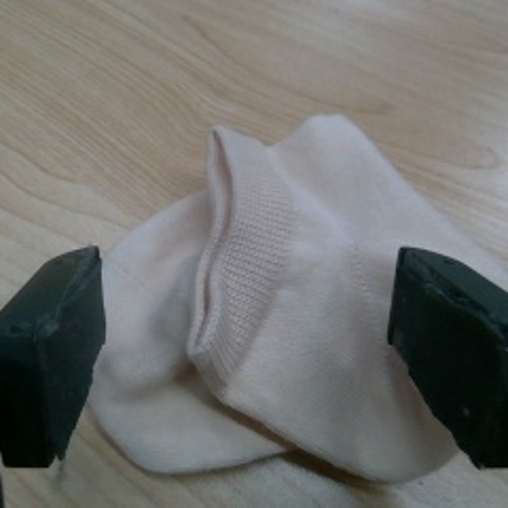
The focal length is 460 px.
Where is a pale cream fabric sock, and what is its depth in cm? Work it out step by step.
Position in the image: (246, 280)
Endpoints: (156, 219), (444, 462)
Size in the image = sqrt((444 - 156)**2 + (462 - 219)**2) = 377 px
Physical size ~ 8.9 cm
Depth = focal length * physical size / size in the image = 460 * 8.9 / 377 = 10.9 cm
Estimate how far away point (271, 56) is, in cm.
18.5
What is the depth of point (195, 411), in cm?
11.1
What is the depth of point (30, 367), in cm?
6.5
